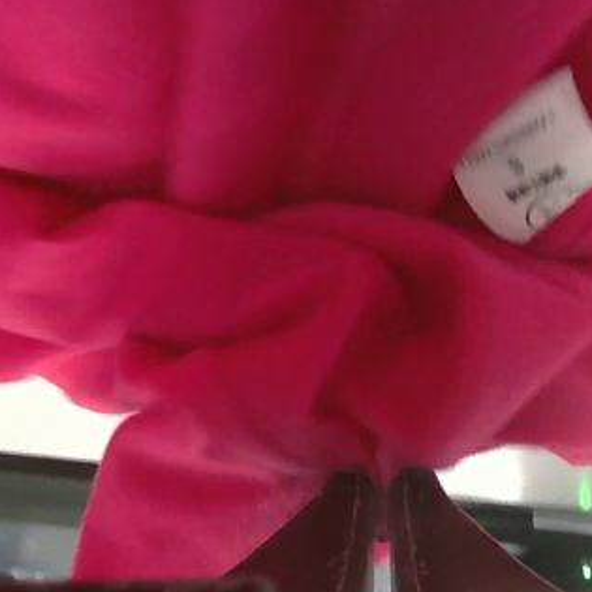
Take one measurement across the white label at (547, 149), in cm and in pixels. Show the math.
Physical span ~ 1.6 cm
Endpoints: (511, 106), (583, 192)
Span in the image = sqrt((583 - 511)**2 + (192 - 106)**2) = 112 px
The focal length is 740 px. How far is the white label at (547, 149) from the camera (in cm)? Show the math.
Depth = focal length * physical span / span in the image = 740 * 1.6 / 112 = 10.6 cm
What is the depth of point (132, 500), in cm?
14.9
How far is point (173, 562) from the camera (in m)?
0.153
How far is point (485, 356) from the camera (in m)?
0.116
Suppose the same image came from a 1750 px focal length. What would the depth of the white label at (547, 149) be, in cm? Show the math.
Depth = focal length * physical span / span in the image = 1750 * 1.6 / 112 = 25.0 cm
